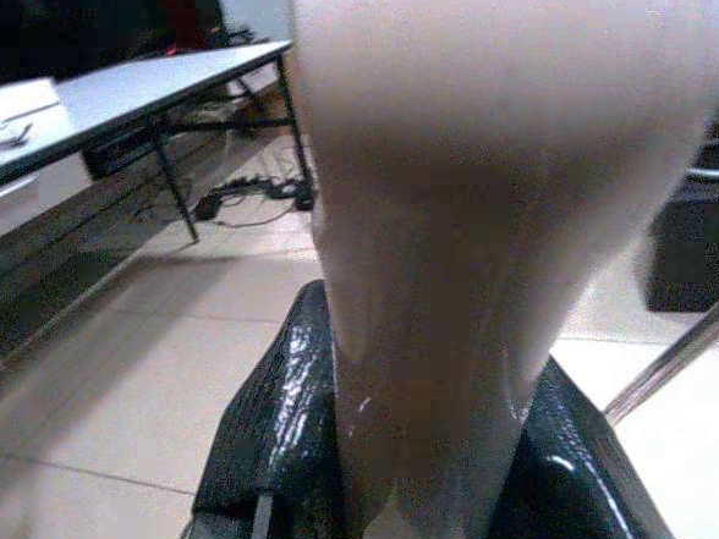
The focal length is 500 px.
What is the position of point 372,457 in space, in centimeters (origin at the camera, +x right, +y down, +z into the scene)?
(0.1, 2.2, 5.7)

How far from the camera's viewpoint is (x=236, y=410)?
6.4 centimetres

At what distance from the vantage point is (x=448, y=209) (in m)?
0.05

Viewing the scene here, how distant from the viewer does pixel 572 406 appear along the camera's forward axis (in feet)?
0.20

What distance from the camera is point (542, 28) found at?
4.6 cm

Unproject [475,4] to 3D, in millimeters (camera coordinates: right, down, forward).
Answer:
(11, -25, 46)

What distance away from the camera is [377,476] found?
5.8 cm

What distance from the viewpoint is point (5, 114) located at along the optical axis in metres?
0.94

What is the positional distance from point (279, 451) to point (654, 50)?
0.06 metres

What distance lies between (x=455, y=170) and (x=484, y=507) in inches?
1.60

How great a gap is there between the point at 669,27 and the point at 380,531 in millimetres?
64

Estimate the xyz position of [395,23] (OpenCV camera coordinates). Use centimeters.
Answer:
(0.4, -2.4, 4.8)

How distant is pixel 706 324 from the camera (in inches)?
13.36

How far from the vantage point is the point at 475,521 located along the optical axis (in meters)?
0.06

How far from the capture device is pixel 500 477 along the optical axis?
0.194 feet
